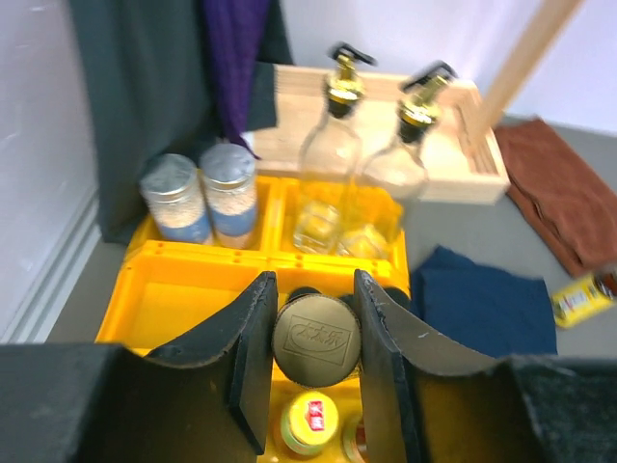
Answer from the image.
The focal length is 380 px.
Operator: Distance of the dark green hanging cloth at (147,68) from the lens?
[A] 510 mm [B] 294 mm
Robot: B
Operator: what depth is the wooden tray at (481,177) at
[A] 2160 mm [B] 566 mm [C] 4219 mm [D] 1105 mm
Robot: B
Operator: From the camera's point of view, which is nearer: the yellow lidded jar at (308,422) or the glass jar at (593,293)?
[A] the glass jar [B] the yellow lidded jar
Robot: B
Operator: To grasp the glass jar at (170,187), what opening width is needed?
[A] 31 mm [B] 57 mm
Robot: B
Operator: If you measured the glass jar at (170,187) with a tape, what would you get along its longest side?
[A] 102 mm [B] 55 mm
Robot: A
